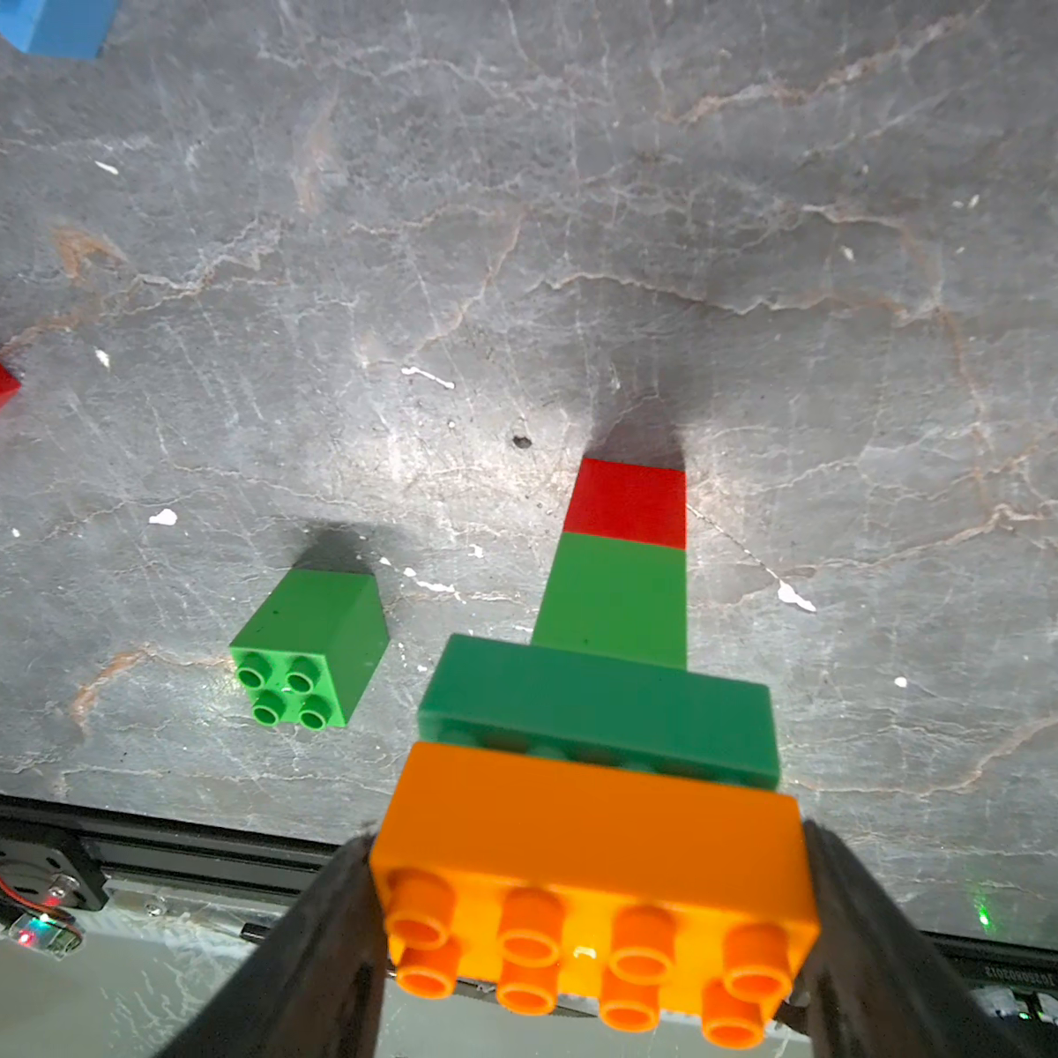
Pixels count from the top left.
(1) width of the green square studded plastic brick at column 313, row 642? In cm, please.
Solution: Best guess: 5cm.
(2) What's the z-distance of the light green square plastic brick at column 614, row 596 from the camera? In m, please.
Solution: Somewhere near 0.14m.
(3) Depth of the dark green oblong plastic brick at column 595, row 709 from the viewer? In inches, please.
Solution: The dark green oblong plastic brick at column 595, row 709 sits about 4in away.
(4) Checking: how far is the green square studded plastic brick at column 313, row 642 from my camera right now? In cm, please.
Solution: It's 19cm away.
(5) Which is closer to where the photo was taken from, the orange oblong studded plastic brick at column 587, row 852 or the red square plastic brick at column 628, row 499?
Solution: The nearer one is the orange oblong studded plastic brick.
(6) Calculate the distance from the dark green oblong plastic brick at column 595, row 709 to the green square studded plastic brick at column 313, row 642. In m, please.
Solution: My estimate is 0.12m.
